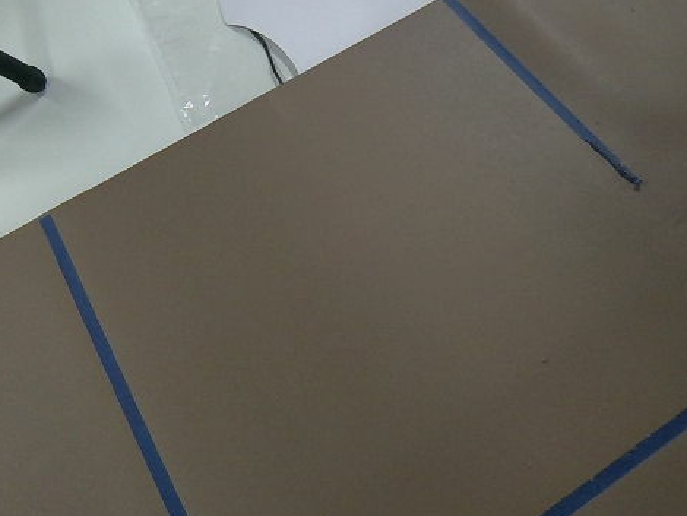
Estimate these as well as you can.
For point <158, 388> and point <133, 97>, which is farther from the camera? point <133, 97>
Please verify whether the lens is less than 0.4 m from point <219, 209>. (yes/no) no
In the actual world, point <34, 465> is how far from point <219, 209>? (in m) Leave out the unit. 0.224
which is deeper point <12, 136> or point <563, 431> point <12, 136>
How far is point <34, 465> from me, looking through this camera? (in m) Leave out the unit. 0.478
